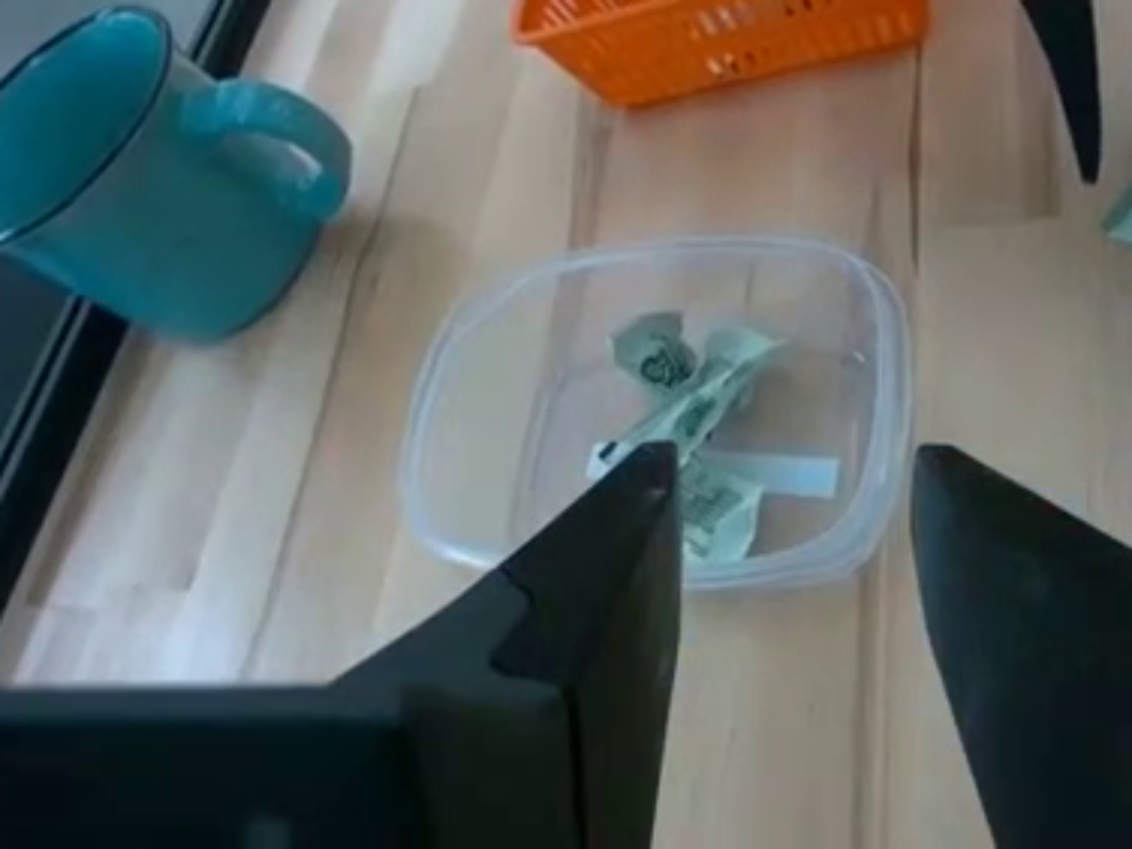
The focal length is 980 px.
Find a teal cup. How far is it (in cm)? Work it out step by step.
Location: (149, 176)
Endpoints: (81, 292), (205, 75)
Size in pixels = sqrt((205 - 81)^2 + (292 - 75)^2) = 250 px
Physical size ≈ 9.4 cm
Depth = focal length * physical size / size in pixels = 980 * 9.4 / 250 = 36.8 cm
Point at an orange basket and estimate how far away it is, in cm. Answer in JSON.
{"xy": [657, 31], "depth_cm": 33.5}
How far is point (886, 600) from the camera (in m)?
0.260
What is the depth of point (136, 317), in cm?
39.4
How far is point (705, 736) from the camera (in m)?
0.261
